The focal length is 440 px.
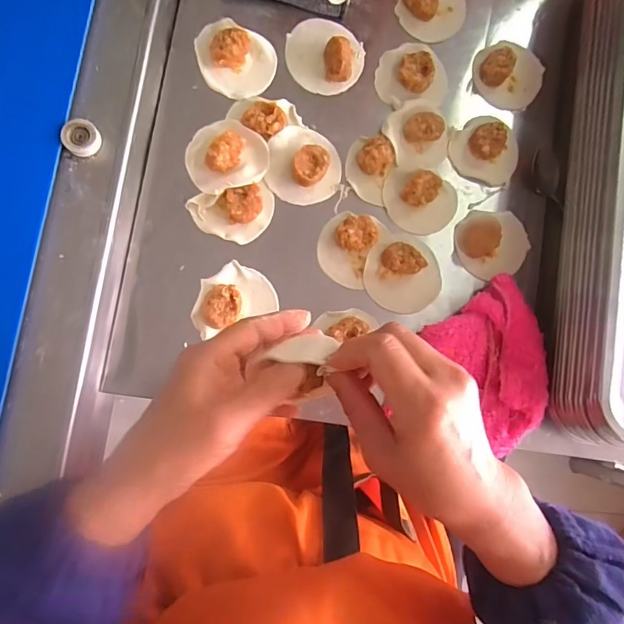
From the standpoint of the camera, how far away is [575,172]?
476mm

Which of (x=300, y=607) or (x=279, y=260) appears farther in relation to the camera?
(x=279, y=260)

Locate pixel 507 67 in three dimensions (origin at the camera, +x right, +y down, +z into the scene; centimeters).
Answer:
(21.8, -27.3, 49.1)

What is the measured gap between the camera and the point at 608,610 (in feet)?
0.755

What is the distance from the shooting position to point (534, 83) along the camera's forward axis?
20.20 inches

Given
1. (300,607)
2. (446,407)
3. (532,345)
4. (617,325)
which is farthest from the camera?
(532,345)

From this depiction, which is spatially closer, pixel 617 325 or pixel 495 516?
pixel 495 516

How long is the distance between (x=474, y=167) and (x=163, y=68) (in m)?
0.354

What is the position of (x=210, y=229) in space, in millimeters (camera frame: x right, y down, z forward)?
(-103, -84, 445)

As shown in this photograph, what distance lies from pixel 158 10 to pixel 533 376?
509mm

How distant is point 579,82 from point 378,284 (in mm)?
330

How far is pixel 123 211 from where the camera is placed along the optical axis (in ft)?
1.336

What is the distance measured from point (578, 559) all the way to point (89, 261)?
1.349 feet

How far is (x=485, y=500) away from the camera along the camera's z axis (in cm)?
23.6

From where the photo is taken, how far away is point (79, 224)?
0.385 m

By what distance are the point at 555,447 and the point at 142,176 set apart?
1309mm

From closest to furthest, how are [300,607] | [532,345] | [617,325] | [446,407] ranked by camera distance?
[446,407] < [300,607] < [617,325] < [532,345]

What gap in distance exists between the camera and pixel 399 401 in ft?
0.741

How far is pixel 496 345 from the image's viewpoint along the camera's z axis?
0.465 m

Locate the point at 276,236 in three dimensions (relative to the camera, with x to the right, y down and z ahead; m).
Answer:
(-0.037, -0.079, 0.457)

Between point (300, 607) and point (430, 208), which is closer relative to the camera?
point (300, 607)

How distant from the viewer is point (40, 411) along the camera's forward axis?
0.366 meters

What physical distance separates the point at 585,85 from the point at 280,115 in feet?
1.112
